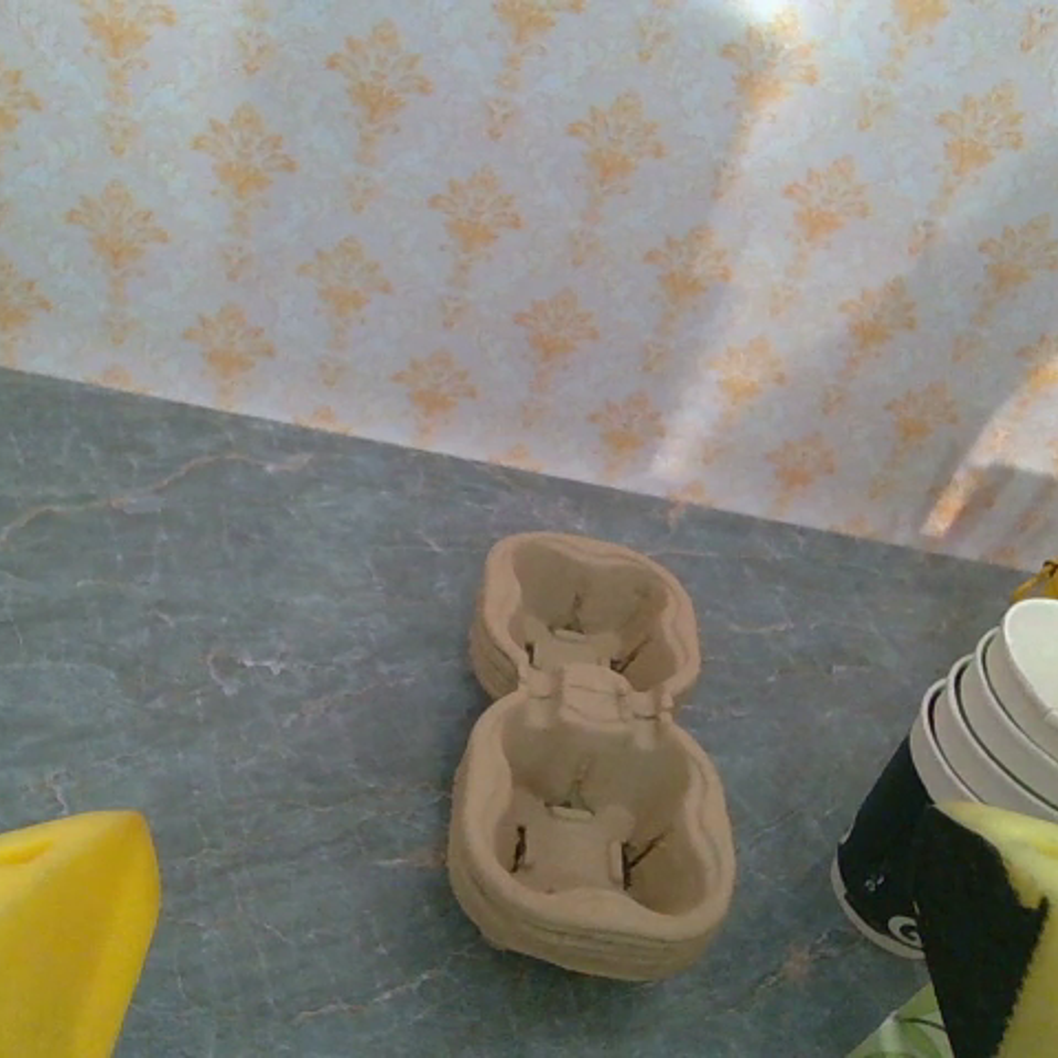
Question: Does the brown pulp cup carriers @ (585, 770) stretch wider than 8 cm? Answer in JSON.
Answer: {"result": true}

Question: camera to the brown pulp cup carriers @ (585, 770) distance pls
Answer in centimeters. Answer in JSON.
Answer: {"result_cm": 36.9}

